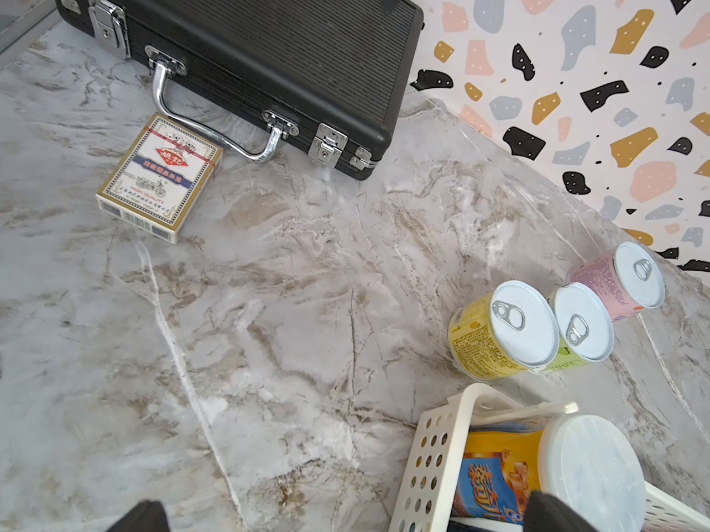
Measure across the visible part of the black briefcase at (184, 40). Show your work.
True size: about 30.0 cm
Edge pixels: (65, 19), (406, 79)
Size in the image = sqrt((406 - 65)^2 + (79 - 19)^2) = 346 px
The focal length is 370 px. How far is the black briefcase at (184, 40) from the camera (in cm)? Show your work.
Distance from the camera = focal length * true size / size in the image = 370 * 30.0 / 346 = 32.1 cm
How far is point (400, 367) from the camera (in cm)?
33.6
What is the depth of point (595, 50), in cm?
40.9
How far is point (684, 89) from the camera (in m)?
0.41
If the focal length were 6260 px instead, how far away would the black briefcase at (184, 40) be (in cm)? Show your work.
Distance from the camera = focal length * true size / size in the image = 6260 * 30.0 / 346 = 542.8 cm
